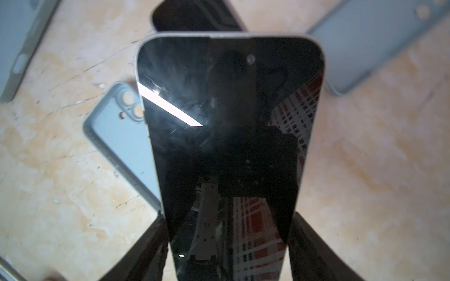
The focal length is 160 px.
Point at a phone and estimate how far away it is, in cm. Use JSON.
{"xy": [228, 89], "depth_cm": 6.0}
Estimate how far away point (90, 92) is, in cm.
17.6
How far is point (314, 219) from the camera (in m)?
0.179
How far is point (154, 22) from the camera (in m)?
0.159
